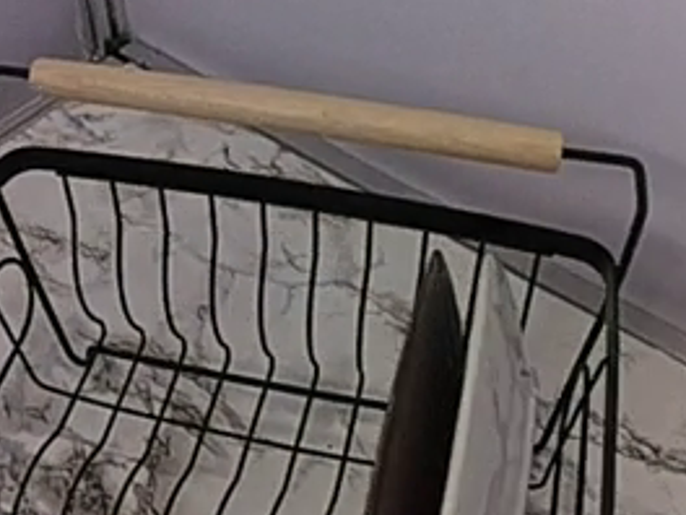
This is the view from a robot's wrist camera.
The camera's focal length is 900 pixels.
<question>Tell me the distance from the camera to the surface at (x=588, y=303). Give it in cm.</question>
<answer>56.8 cm</answer>
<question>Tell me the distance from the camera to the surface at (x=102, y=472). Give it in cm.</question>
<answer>49.0 cm</answer>
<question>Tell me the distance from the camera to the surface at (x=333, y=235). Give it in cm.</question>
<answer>61.2 cm</answer>
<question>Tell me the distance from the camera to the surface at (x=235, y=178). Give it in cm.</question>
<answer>41.7 cm</answer>
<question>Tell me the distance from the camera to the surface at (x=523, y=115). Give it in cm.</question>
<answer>54.3 cm</answer>
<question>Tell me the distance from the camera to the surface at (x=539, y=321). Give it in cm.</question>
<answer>55.7 cm</answer>
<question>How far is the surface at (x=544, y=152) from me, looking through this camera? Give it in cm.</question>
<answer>36.9 cm</answer>
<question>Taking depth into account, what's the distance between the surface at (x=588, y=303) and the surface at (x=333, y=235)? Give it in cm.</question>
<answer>17.7 cm</answer>
